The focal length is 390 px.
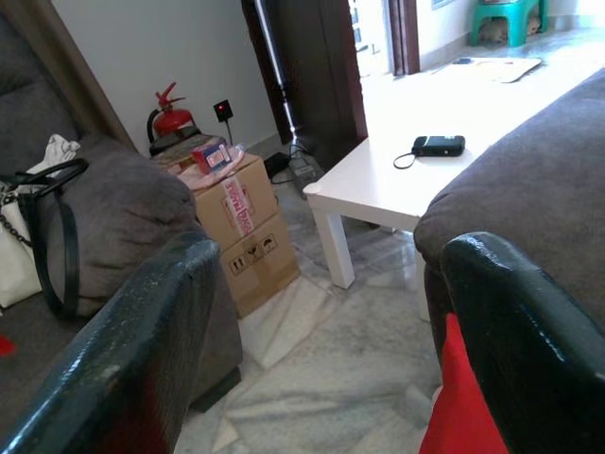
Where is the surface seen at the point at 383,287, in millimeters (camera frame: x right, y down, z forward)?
(223, 169, 1096)

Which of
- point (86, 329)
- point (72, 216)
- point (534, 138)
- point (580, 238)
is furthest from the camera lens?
point (72, 216)

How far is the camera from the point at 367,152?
1030 mm

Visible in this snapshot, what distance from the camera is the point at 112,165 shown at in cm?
77.2

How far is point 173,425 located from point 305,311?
1.045m

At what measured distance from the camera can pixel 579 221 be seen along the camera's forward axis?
0.375 metres

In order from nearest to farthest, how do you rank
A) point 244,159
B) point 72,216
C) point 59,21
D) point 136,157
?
point 72,216 < point 136,157 < point 244,159 < point 59,21

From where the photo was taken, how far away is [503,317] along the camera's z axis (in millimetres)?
73

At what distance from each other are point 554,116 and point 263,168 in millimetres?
672

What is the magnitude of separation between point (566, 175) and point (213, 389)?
0.830 metres

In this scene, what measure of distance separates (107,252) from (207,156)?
406mm

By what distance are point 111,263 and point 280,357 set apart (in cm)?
53.3

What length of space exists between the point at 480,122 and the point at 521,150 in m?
0.627

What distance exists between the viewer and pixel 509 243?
0.092 meters

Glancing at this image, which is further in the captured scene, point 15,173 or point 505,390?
point 15,173

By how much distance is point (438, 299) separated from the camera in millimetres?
512

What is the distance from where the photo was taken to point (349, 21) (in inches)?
37.38

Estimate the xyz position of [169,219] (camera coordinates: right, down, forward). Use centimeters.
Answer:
(-23.1, -1.3, 65.2)

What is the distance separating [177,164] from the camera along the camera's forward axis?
1028mm

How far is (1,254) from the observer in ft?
2.194

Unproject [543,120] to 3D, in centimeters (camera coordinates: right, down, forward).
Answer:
(32.9, -14.9, 52.7)

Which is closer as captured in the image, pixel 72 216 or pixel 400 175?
pixel 72 216

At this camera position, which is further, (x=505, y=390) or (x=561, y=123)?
(x=561, y=123)
